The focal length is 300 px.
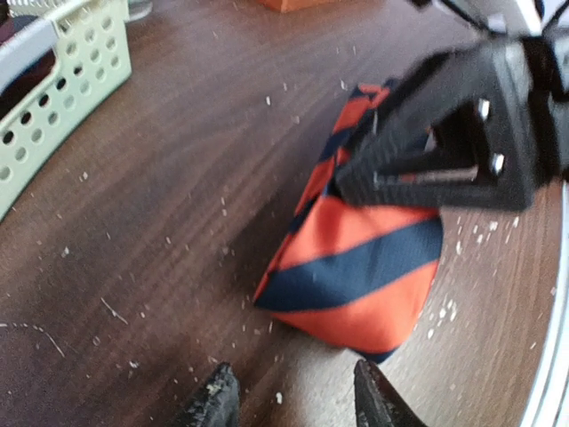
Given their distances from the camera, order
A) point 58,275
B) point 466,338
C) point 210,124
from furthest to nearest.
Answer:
point 210,124, point 466,338, point 58,275

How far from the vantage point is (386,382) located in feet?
0.248

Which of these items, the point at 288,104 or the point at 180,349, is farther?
the point at 288,104

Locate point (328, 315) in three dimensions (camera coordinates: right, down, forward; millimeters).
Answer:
(12, 32, 99)

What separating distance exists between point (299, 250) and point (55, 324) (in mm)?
128

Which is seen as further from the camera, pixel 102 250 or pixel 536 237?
pixel 536 237

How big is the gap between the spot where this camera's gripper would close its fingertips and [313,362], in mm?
41

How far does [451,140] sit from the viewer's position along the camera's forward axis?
13.2cm

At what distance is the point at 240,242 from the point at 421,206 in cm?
8.8

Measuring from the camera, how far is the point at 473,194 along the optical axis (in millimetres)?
100

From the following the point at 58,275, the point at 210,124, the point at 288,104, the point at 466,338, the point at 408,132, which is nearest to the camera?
the point at 408,132

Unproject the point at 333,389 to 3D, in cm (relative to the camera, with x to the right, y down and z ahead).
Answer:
(1.9, 7.9, 12.7)

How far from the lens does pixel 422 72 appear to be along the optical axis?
0.126 metres

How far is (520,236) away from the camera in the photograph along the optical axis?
193mm

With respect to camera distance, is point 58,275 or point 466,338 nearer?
point 58,275

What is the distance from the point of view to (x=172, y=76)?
0.630ft

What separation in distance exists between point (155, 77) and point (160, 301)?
0.162 m

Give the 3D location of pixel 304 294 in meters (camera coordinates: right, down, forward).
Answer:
(0.004, 0.024, 0.099)

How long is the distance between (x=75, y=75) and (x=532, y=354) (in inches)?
13.87

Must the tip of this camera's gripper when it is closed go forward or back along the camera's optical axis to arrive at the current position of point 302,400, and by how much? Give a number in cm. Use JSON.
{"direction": "forward", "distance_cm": 2.9}

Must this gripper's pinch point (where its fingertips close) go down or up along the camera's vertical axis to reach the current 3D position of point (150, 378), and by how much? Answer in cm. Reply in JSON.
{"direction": "down", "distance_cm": 1.9}

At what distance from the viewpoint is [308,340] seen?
0.444ft

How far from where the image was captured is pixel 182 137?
0.170m

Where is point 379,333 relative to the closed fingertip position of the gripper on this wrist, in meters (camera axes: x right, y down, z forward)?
(0.029, -0.014, 0.003)

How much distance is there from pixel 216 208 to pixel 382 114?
98mm

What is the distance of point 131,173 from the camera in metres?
0.154

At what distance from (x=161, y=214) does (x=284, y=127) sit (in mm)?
95
